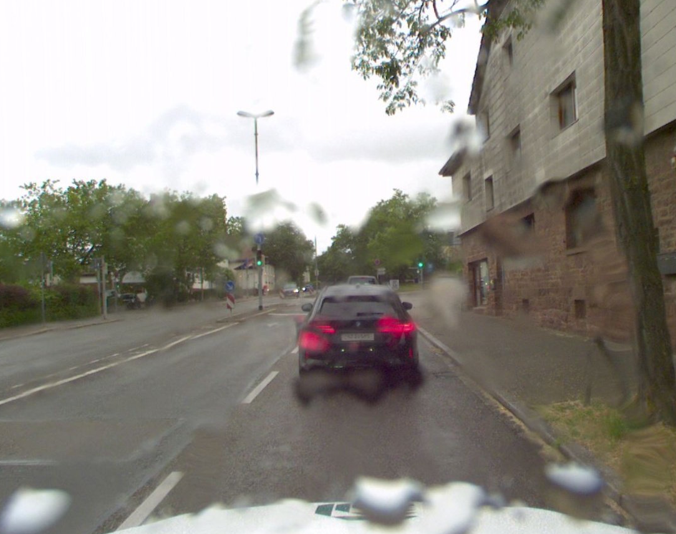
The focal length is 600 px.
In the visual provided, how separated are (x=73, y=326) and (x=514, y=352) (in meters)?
21.1

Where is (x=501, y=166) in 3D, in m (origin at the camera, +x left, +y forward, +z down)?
(-5.19, 18.92, -3.14)

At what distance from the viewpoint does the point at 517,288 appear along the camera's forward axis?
18.1m

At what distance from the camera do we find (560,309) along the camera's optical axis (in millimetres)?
14585

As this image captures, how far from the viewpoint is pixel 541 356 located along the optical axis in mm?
10707

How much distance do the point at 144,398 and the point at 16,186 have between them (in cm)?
5283

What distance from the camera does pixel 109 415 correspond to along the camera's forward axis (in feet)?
24.0

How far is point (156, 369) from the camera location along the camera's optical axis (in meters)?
11.1

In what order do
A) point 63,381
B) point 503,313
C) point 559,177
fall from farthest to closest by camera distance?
point 503,313
point 559,177
point 63,381

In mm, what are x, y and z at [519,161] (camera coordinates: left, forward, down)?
(-5146, 16845, -2915)

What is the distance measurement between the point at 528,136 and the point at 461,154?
280 inches

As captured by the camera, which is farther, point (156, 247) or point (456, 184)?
point (156, 247)

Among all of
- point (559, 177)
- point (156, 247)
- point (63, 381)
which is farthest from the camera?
point (156, 247)

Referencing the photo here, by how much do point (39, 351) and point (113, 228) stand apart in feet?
160

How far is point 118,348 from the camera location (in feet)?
49.4

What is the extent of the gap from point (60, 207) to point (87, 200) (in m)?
2.37

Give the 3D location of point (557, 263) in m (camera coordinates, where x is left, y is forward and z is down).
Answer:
(-5.52, 14.91, -0.08)

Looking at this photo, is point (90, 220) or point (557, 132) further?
point (90, 220)

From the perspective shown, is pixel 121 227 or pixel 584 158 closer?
pixel 584 158

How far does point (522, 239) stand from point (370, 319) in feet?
35.9

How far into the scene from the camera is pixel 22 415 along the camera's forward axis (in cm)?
739

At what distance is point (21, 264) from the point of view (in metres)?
51.6

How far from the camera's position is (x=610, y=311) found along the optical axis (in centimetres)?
1180
